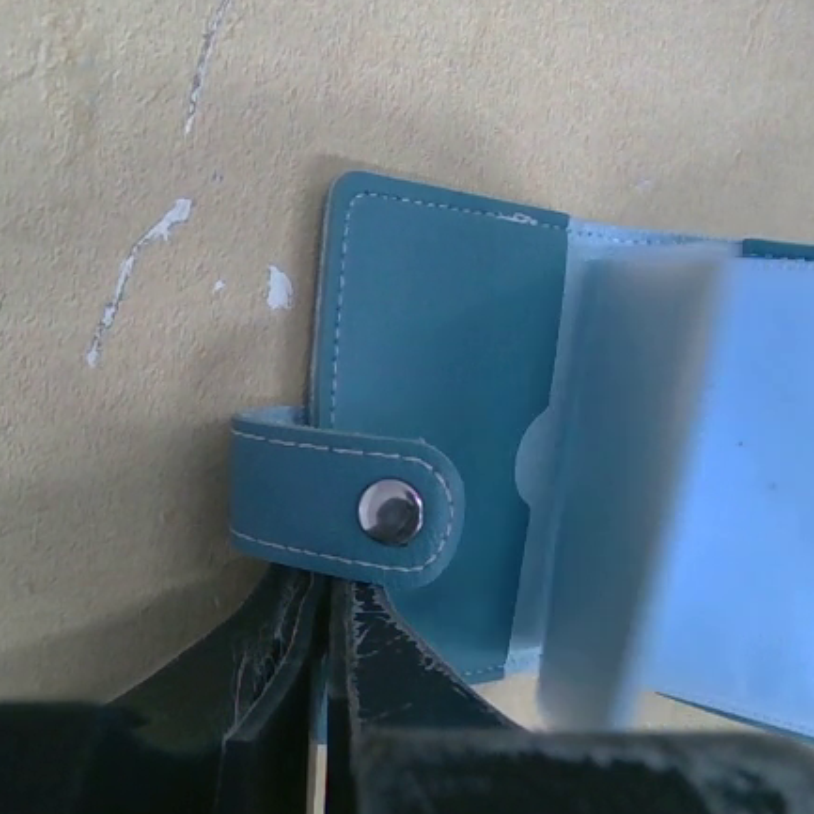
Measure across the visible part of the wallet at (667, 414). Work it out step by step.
Real size ≈ 9.8 cm
Edge pixels: (630, 693), (691, 236)
Size in the image = √((691 − 630)² + (693 − 236)²) = 461 px
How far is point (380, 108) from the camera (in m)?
0.143
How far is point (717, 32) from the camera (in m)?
0.183
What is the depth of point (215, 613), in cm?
14.6
